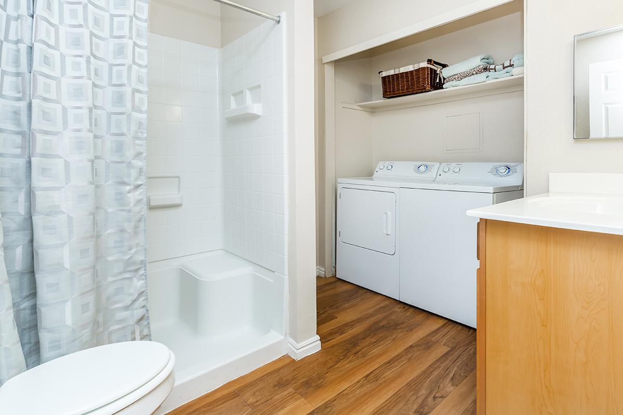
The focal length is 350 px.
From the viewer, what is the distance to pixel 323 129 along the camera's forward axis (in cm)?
307

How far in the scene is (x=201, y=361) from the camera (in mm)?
1829

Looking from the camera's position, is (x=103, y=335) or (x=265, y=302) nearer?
(x=103, y=335)

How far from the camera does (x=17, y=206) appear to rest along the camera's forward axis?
1.22 m

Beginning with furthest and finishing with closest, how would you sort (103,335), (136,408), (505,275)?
(103,335)
(505,275)
(136,408)

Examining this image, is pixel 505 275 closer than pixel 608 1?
Yes

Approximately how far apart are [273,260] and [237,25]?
5.05 feet

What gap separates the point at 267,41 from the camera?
1.99 meters

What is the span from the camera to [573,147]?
165cm

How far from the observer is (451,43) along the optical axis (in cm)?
283

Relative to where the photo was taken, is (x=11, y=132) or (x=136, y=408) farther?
(x=11, y=132)

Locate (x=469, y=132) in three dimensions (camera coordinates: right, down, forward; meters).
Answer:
(1.22, -0.58, 2.75)

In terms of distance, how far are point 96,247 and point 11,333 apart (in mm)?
373

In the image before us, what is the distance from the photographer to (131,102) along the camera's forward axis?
1432 mm

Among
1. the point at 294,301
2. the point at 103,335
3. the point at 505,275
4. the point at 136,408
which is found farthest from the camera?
the point at 294,301

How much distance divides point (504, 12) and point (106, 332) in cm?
296

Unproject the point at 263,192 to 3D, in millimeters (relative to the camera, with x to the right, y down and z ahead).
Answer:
(-284, -91, 2098)

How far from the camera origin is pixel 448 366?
182 centimetres

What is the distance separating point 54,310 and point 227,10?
215 centimetres

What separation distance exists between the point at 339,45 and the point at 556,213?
2.29 metres

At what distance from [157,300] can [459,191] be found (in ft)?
6.59

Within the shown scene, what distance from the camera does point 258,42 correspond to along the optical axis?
6.79 ft

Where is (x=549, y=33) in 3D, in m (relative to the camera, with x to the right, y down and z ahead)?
(1.14, -0.83, 1.70)
